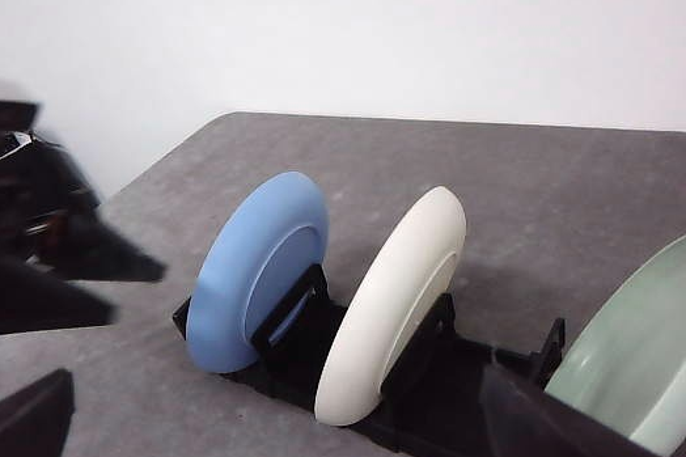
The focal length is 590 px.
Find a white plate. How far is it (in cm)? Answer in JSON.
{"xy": [398, 300], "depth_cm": 36.6}
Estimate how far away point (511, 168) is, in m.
0.708
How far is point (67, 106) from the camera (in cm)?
155.6
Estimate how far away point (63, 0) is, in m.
1.245
